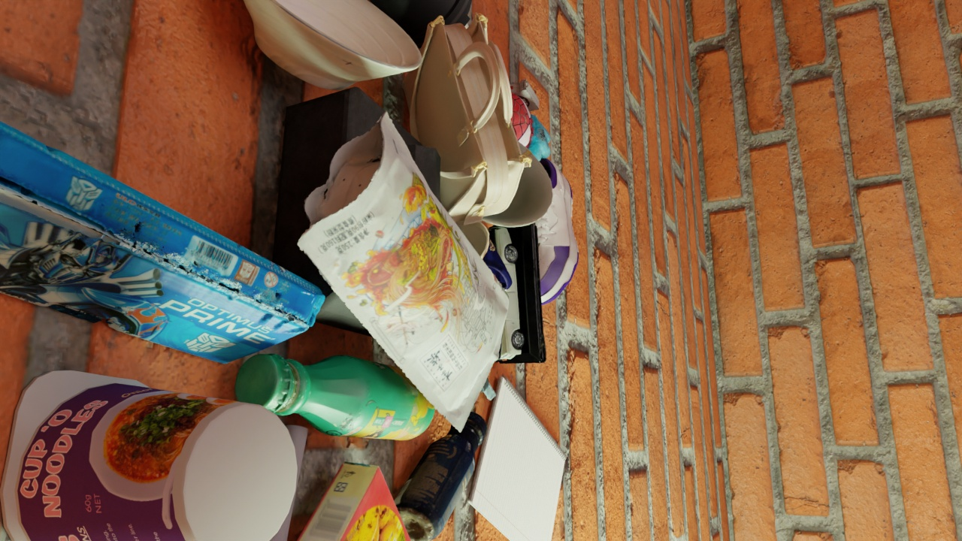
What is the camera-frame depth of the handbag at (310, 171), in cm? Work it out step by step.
Edge pixels: (358, 87), (338, 326)
Actual span parallel to the image plane ~ 22.6 cm
Span in the image = sqrt((358 - 338)**2 + (326 - 87)**2) = 240 px
Focal length ~ 690 px
Depth = focal length * actual span / span in the image = 690 * 22.6 / 240 = 65.0 cm
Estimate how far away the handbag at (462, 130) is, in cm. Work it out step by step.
Edge pixels: (437, 17), (492, 216)
Actual span parallel to the image plane ~ 21.1 cm
Span in the image = sqrt((492 - 437)**2 + (216 - 17)**2) = 206 px
Depth = focal length * actual span / span in the image = 690 * 21.1 / 206 = 70.7 cm
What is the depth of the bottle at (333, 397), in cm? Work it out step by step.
Edge pixels: (234, 389), (432, 406)
Actual span parallel to the image plane ~ 16.9 cm
Span in the image = sqrt((432 - 234)**2 + (406 - 389)**2) = 199 px
Depth = focal length * actual span / span in the image = 690 * 16.9 / 199 = 58.6 cm
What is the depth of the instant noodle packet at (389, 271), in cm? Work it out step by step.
Edge pixels: (331, 164), (489, 375)
Actual span parallel to the image plane ~ 22.1 cm
Span in the image = sqrt((489 - 331)**2 + (375 - 164)**2) = 264 px
Depth = focal length * actual span / span in the image = 690 * 22.1 / 264 = 57.8 cm
